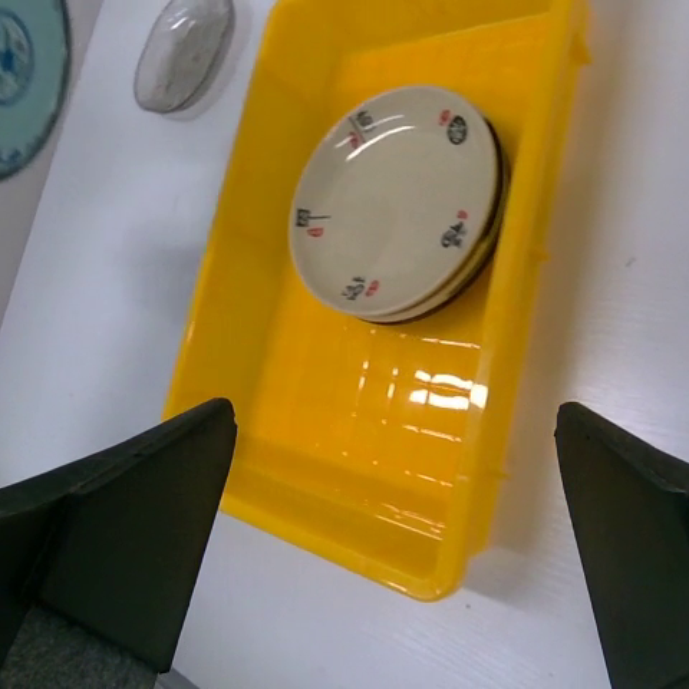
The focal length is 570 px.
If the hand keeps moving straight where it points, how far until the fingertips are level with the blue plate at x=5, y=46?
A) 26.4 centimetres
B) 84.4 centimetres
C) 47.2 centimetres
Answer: A
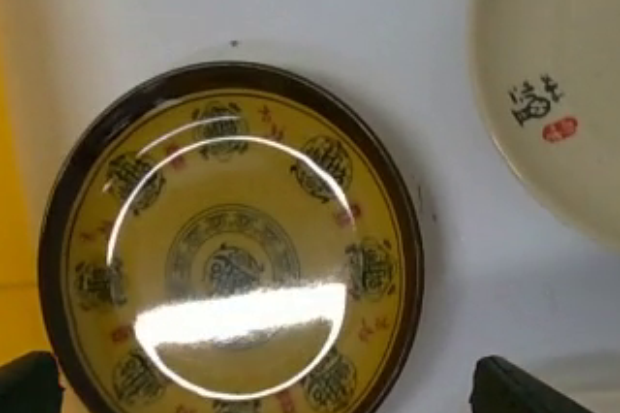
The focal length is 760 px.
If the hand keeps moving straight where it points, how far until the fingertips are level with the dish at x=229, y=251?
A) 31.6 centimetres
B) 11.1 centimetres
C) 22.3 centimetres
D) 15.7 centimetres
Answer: B
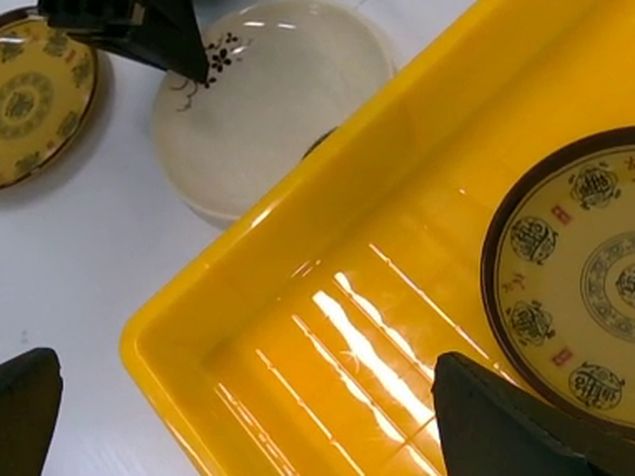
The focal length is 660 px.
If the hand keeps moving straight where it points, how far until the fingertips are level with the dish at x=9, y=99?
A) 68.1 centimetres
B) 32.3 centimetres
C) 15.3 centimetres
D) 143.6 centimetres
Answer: B
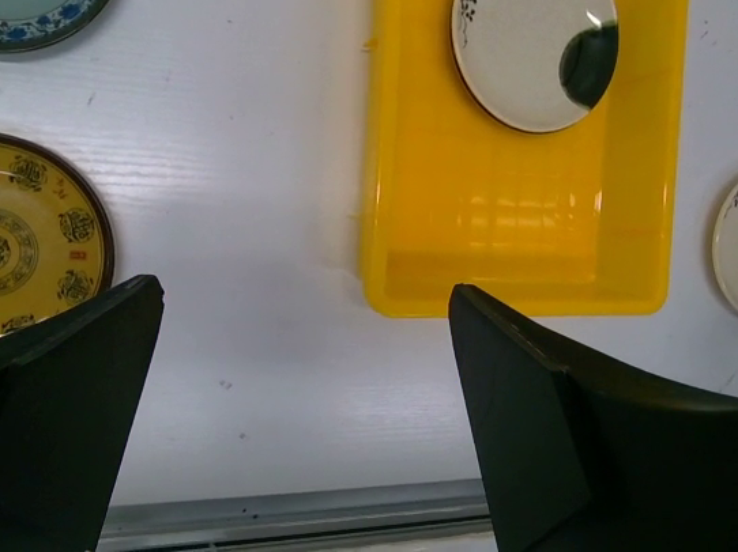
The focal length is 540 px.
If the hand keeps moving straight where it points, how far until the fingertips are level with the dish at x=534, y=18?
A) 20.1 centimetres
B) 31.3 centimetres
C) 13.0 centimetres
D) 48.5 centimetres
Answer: B
